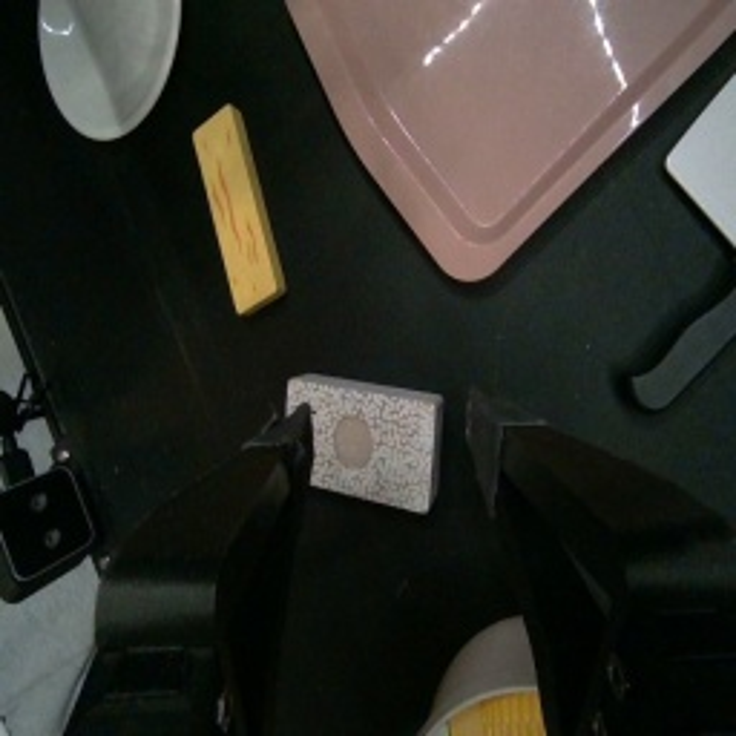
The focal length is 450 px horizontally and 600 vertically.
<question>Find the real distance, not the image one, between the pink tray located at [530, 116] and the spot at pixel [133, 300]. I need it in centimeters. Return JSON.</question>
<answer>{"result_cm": 22}</answer>
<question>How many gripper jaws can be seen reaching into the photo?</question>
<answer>Two</answer>
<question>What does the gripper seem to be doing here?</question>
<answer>It seems to be lining up to pick up the speckled rectangular block between its jaws.</answer>
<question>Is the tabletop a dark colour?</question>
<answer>Yes, it is</answer>
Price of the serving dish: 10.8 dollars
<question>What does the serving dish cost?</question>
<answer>The serving dish costs 10.8 dollars.</answer>
